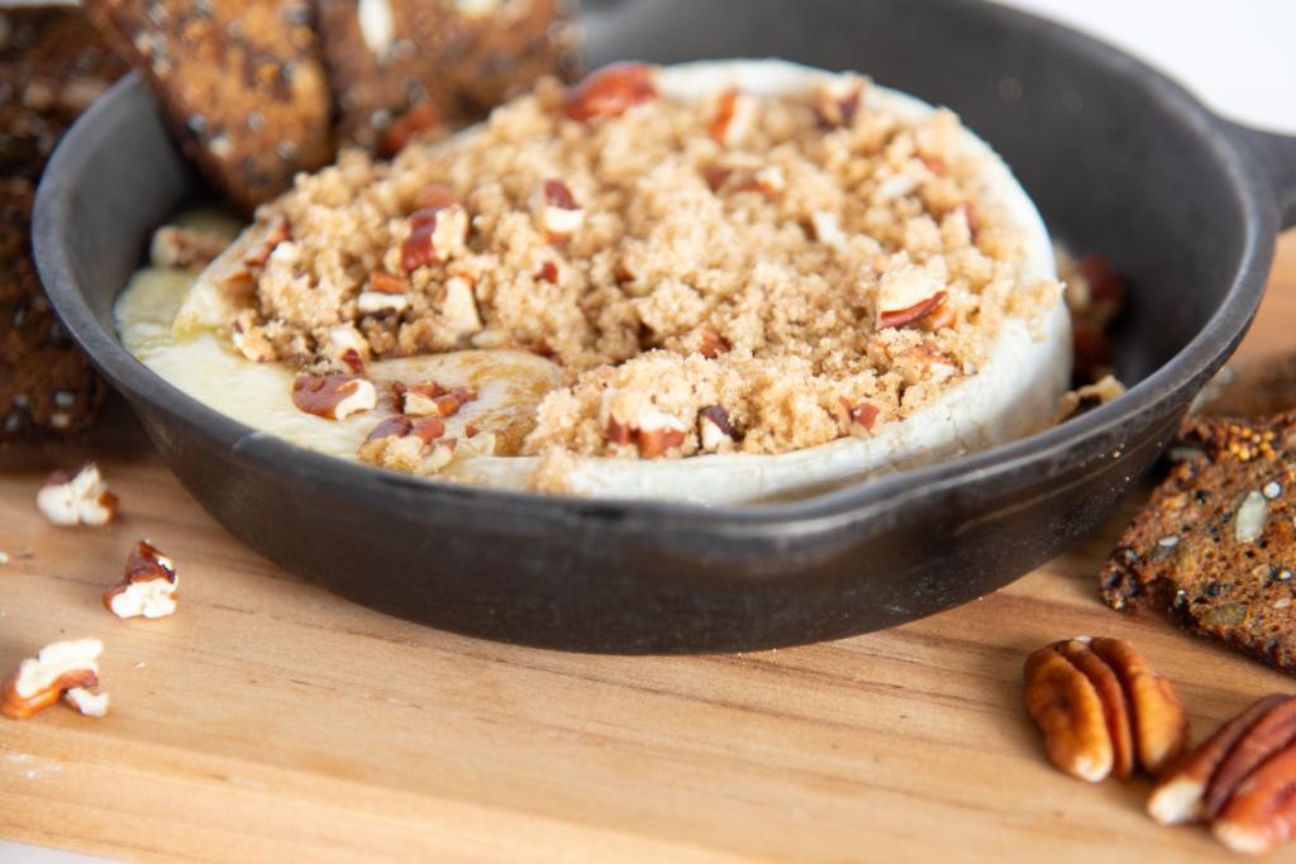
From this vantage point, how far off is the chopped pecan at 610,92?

29.0 centimeters

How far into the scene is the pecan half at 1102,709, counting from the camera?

22.9 centimeters

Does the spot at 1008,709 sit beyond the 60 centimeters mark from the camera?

Nope

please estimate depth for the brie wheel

24.9 centimeters

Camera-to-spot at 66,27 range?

31.8 centimeters

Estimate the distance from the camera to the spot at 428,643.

24.4 centimeters

